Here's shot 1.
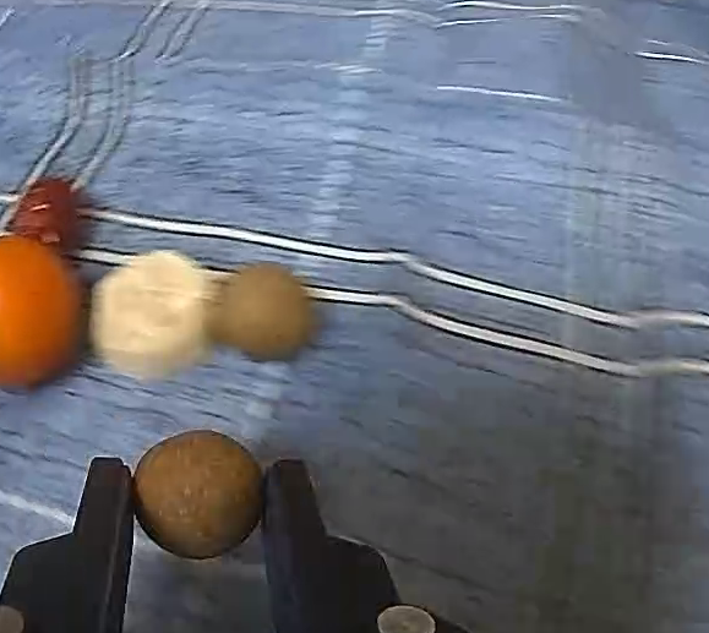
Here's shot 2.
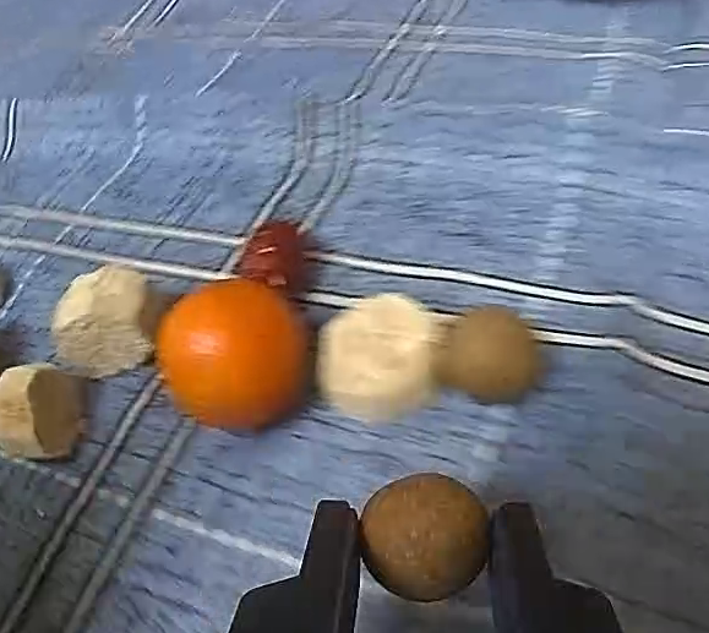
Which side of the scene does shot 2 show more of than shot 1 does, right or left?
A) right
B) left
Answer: B)
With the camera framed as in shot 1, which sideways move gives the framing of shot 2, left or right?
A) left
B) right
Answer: A)
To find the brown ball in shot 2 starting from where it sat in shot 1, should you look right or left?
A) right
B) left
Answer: A)
